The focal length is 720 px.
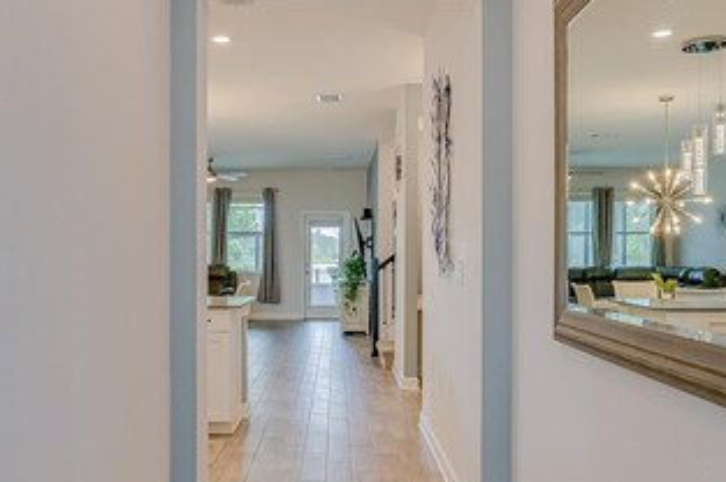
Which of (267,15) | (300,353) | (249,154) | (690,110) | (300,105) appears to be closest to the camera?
(690,110)

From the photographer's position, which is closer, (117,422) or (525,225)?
(117,422)

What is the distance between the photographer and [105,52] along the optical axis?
6.96 ft

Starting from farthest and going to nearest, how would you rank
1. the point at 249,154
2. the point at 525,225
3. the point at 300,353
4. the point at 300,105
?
1. the point at 249,154
2. the point at 300,353
3. the point at 300,105
4. the point at 525,225

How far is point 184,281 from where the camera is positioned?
2952mm

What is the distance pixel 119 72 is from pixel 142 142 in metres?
0.33

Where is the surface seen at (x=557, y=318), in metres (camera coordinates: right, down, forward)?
(0.60, 0.24, 2.23)

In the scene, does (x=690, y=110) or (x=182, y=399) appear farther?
(x=182, y=399)

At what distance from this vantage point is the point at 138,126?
2.48 metres

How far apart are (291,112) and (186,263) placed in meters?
4.53

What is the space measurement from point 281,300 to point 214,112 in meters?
6.28

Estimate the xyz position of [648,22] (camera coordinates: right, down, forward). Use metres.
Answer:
(0.65, -0.50, 1.63)

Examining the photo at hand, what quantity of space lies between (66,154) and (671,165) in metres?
1.43

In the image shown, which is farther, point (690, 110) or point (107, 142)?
point (107, 142)

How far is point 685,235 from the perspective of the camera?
148 cm

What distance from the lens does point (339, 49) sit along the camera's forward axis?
4.98m

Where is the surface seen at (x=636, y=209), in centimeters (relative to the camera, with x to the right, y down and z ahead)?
(65, -8, 171)

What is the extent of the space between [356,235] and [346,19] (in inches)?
333

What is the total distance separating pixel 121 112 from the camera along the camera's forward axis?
7.52 ft

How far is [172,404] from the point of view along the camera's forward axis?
2.95m

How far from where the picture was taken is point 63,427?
5.94ft

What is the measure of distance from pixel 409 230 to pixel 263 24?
2408mm

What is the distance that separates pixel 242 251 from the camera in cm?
1299
